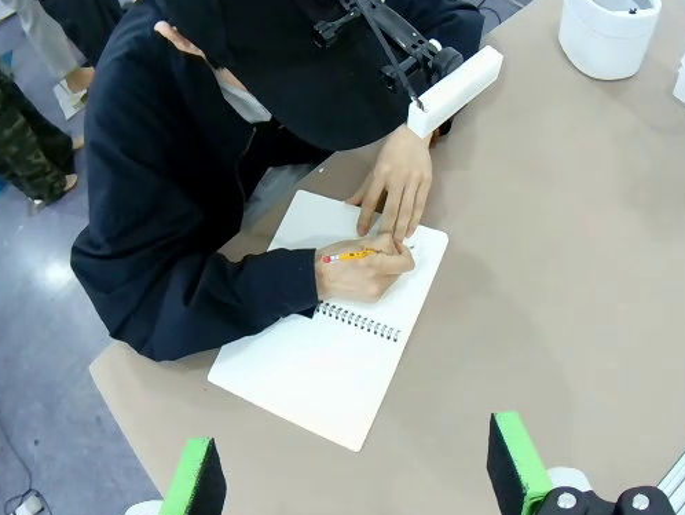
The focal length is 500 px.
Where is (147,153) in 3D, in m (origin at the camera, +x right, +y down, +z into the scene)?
(-0.215, -0.118, 0.520)

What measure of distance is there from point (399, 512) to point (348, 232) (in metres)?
0.343

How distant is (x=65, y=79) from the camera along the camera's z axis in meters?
1.982

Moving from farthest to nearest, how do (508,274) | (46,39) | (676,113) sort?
(46,39)
(676,113)
(508,274)

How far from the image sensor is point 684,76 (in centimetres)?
57.8

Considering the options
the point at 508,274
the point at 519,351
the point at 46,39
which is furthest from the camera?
the point at 46,39

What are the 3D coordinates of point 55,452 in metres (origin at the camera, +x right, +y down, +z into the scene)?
(-1.021, 0.689, 1.477)

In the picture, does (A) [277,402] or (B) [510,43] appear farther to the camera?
(B) [510,43]

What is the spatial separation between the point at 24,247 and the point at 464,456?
6.627 feet

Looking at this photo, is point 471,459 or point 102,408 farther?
point 102,408

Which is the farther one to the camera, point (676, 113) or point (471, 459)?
point (676, 113)

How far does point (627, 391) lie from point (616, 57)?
456 millimetres

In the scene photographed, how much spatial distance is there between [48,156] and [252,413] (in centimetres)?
175.0

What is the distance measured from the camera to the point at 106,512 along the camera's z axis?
1371 millimetres

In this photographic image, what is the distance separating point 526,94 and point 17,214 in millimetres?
2133

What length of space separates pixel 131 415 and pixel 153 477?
88mm

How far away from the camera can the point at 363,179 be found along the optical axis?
2.152ft

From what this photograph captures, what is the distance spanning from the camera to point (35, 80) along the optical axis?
2280 millimetres

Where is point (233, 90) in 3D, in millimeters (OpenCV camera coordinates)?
(-130, -205, 574)

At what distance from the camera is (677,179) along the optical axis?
57.9 centimetres

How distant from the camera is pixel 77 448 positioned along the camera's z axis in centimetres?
147.3

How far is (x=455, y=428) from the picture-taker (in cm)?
52.1

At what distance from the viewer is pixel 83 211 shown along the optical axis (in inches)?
72.29
